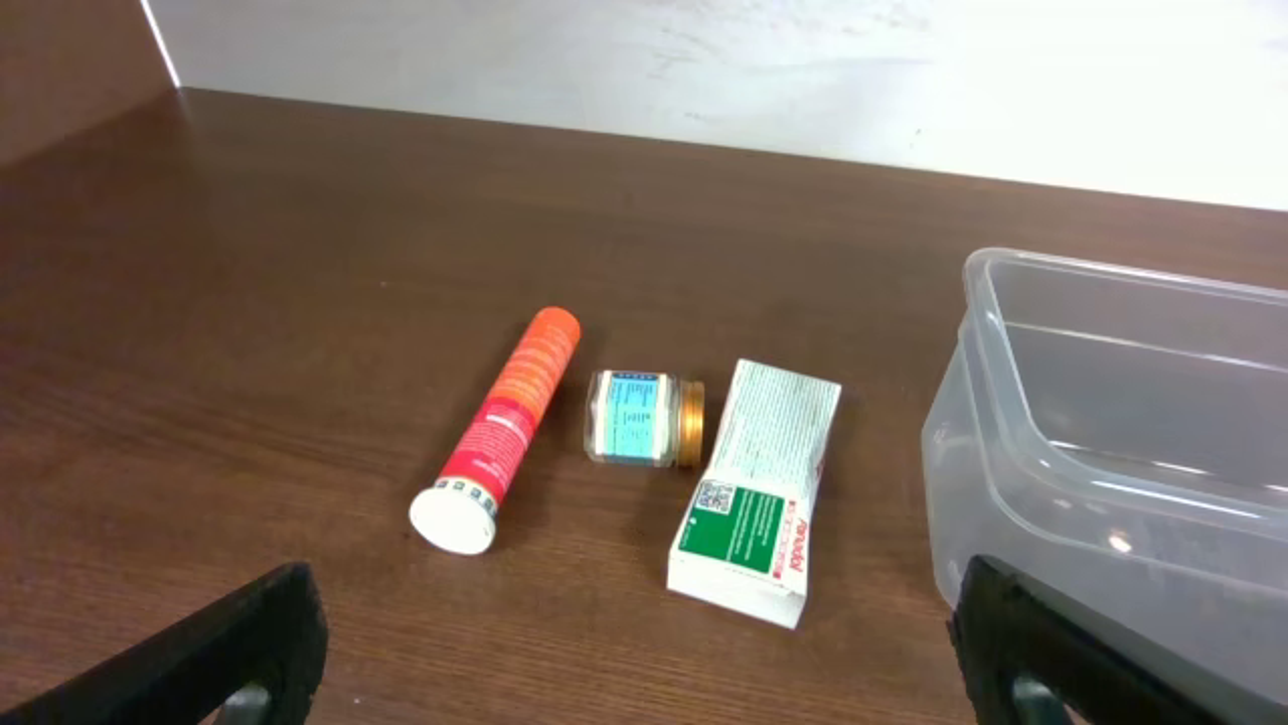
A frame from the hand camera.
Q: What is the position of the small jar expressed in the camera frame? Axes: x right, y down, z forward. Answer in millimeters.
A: [-2, 17, 284]
